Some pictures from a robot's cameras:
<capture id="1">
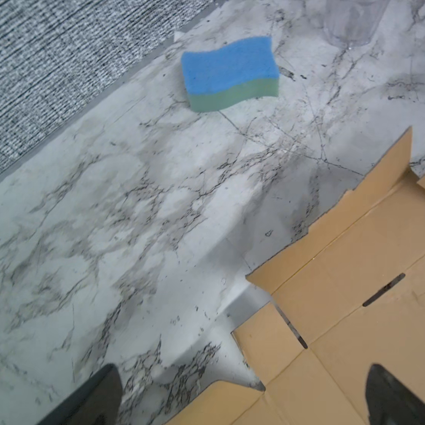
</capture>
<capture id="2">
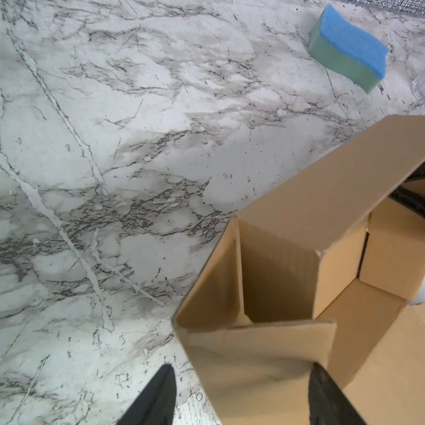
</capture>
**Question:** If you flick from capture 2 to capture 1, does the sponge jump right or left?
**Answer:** left

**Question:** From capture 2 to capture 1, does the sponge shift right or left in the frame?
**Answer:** left

